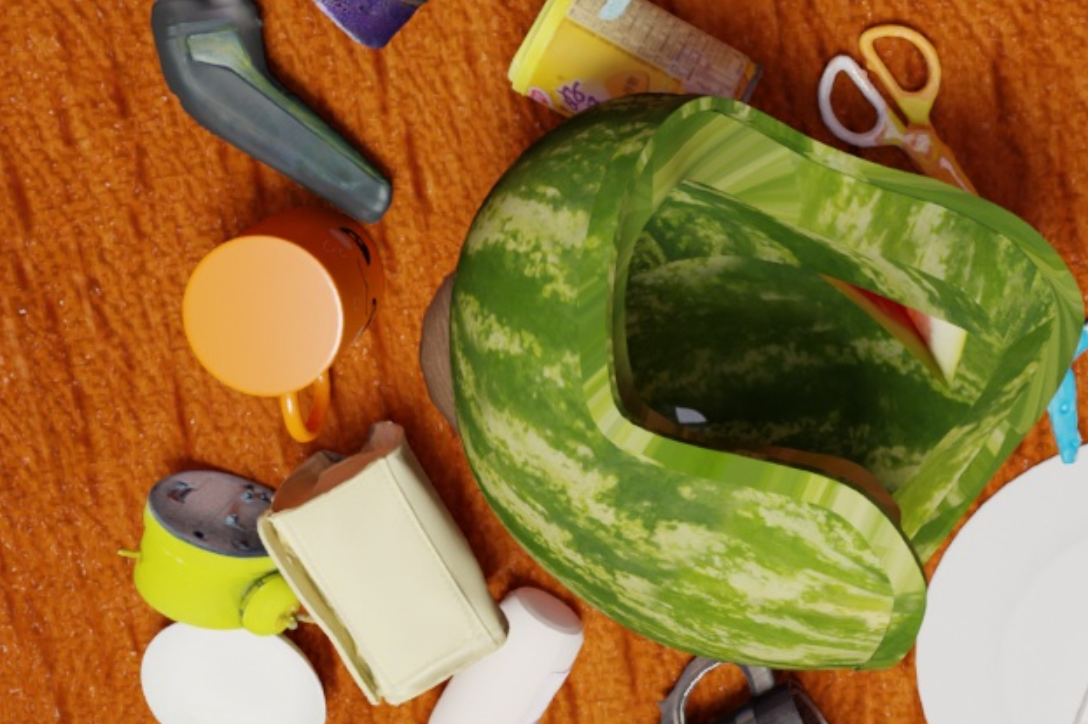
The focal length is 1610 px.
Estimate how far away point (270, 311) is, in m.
0.759
